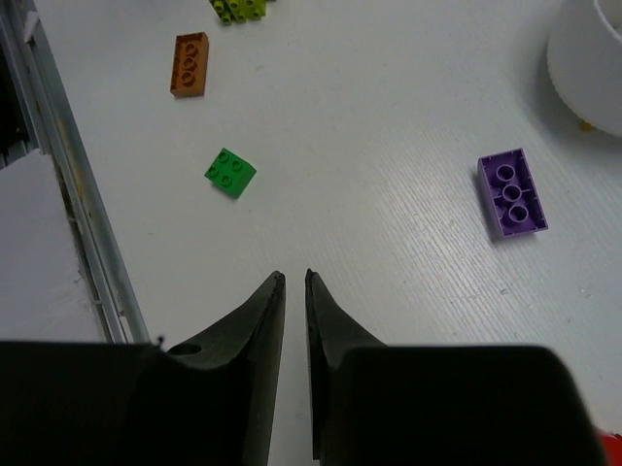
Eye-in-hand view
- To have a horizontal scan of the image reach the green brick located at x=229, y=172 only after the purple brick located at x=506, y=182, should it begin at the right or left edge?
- right
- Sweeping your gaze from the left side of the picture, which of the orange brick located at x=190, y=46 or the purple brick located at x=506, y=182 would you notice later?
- the purple brick
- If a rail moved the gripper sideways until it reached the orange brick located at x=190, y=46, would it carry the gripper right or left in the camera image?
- left
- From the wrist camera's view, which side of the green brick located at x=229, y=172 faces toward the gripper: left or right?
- right
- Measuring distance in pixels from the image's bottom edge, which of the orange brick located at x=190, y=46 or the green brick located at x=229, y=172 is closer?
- the green brick
